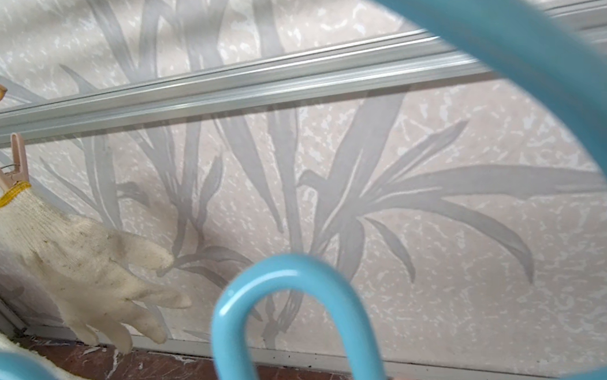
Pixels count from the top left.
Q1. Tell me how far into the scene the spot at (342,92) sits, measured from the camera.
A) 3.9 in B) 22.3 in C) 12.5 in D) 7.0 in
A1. C

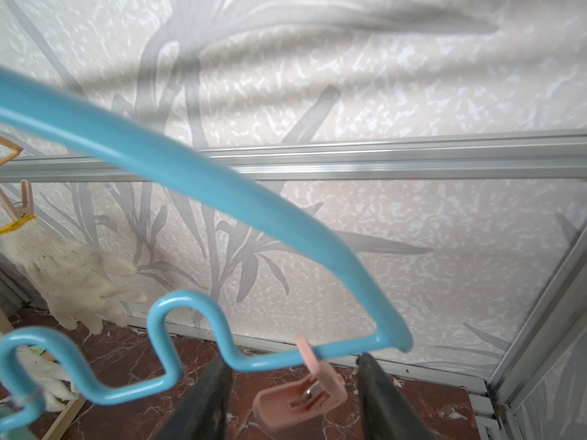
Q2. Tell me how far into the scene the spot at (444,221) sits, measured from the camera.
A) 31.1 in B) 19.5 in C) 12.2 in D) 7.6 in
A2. C

